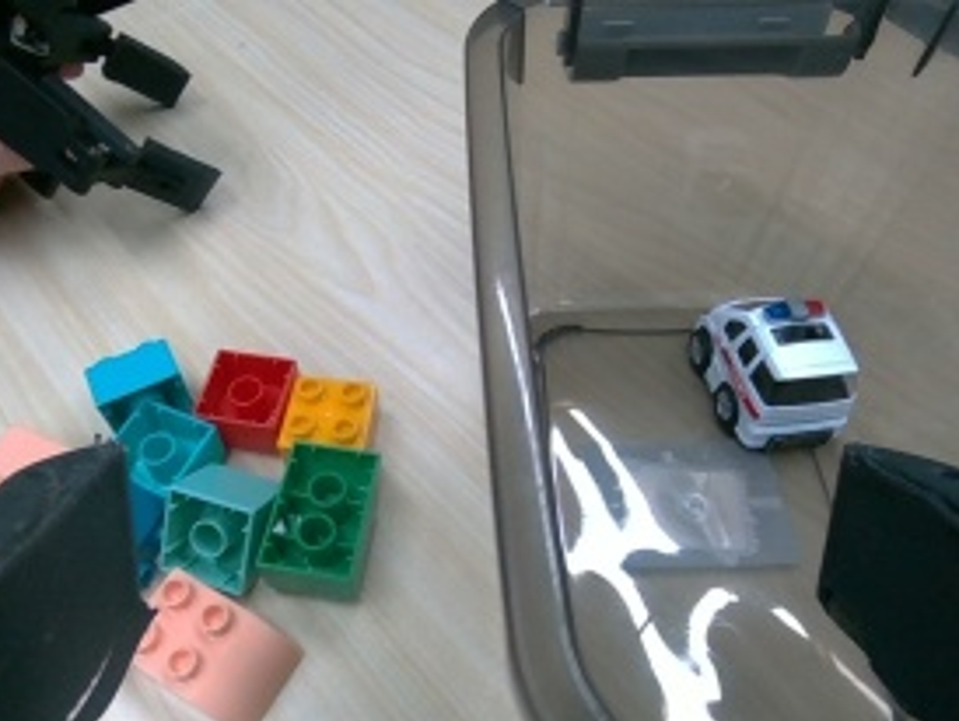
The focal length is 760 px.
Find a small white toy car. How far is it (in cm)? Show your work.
Pixel: (771, 358)
Edges: (698, 372), (855, 372)
Size in the image = 855 - 698 = 157 px
Physical size ~ 5.7 cm
Distance from the camera = focal length * physical size / size in the image = 760 * 5.7 / 157 = 27.6 cm
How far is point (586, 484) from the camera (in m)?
0.279
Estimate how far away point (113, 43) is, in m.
0.382
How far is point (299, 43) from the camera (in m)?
0.448
